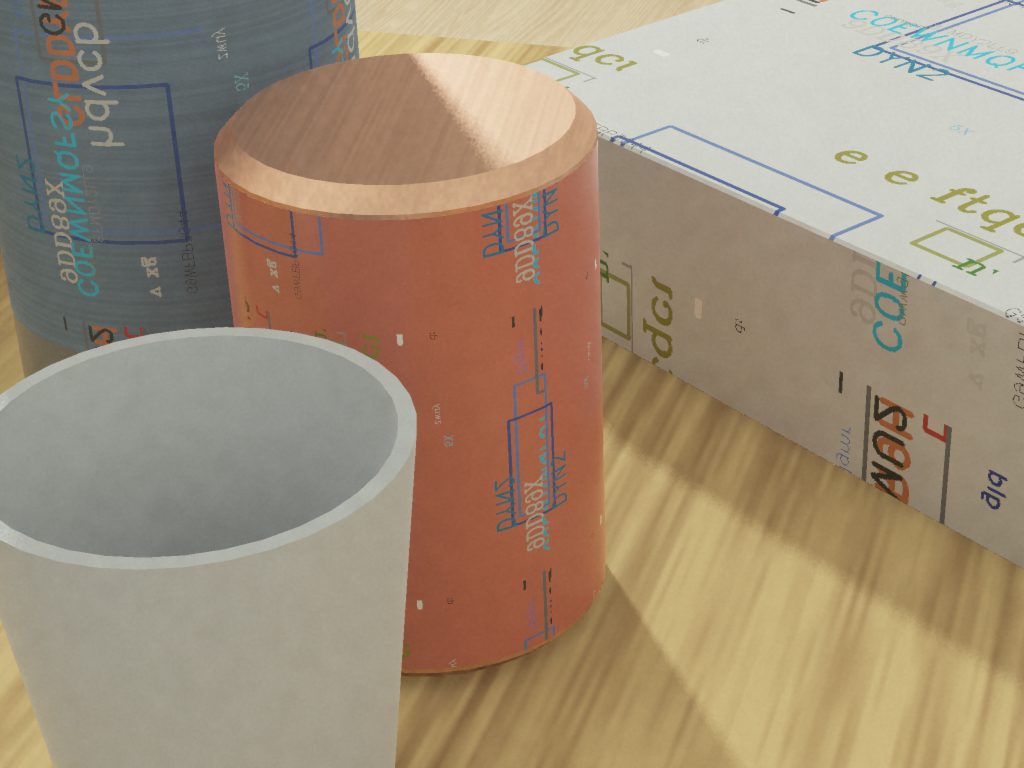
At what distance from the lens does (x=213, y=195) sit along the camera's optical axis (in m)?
0.438

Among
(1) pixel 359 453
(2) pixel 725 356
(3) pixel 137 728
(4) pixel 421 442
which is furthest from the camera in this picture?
(2) pixel 725 356

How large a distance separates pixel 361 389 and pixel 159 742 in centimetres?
6.8

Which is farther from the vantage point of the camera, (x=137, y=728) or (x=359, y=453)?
(x=359, y=453)

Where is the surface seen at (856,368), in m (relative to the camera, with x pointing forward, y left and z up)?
(0.463, -0.078, 0.004)

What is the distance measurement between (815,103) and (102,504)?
0.243 m

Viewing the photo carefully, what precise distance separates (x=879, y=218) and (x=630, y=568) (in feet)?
0.321

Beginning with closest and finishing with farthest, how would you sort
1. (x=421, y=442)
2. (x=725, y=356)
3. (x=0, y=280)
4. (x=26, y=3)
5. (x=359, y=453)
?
1. (x=359, y=453)
2. (x=421, y=442)
3. (x=26, y=3)
4. (x=725, y=356)
5. (x=0, y=280)

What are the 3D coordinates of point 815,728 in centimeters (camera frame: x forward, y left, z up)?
(39.9, -5.9, -6.7)

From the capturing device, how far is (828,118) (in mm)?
513

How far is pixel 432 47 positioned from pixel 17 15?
1.067ft

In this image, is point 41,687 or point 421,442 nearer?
point 41,687

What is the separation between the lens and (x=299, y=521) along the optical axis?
1.190 ft

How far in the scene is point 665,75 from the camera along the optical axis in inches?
21.39

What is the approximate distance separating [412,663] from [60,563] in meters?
0.129

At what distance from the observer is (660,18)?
2538mm

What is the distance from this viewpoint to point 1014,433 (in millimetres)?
429

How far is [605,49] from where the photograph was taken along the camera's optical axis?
562mm

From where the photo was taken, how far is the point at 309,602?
0.304 m

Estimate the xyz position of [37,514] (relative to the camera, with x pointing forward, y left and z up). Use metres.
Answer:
(0.343, 0.080, -0.022)

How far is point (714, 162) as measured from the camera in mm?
492

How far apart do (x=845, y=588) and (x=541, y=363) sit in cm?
9.7
